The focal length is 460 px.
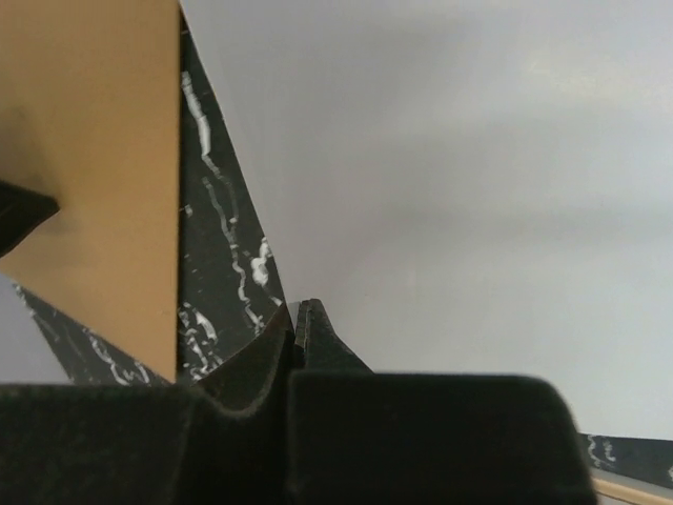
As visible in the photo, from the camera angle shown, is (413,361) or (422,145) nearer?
(422,145)

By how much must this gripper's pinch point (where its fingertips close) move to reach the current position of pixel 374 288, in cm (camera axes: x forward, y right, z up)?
(11.1, 3.4, -0.1)

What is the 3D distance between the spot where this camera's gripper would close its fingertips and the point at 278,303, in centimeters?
16.4

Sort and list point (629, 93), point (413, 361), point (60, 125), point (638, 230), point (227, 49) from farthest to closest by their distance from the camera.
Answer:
point (60, 125)
point (413, 361)
point (227, 49)
point (638, 230)
point (629, 93)

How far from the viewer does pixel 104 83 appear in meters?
0.28

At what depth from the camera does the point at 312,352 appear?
95 millimetres

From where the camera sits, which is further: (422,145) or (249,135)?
(249,135)

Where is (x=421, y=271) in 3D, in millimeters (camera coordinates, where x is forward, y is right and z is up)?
(241, 44, -10)

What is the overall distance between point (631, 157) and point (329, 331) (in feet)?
0.47

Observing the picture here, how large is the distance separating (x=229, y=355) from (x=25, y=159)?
0.751ft

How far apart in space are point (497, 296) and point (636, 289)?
5.8cm

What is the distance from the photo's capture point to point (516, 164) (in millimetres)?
195

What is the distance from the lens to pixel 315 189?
9.77 inches

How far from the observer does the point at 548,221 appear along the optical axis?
201 millimetres

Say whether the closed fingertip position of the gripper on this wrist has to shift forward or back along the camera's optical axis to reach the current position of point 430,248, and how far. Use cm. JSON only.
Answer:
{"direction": "forward", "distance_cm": 8.3}

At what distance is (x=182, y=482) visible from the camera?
0.03 meters

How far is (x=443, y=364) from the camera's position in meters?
0.26

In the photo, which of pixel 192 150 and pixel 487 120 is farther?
pixel 192 150

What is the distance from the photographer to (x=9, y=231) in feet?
1.05

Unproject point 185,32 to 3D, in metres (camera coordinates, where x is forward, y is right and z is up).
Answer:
(0.243, -0.082, 0.119)

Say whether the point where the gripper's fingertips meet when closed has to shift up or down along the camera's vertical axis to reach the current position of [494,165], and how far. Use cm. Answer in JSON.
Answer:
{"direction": "up", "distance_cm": 5.7}

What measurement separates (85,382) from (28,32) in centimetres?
37.7

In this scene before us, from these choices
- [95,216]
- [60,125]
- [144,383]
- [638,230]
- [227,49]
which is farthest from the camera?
[144,383]

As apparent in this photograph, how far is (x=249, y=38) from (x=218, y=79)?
0.03 m

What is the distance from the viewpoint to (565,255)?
20.5cm

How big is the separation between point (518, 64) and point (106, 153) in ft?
0.88

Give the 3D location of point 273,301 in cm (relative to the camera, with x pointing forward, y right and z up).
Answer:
(31.0, -4.3, -3.3)
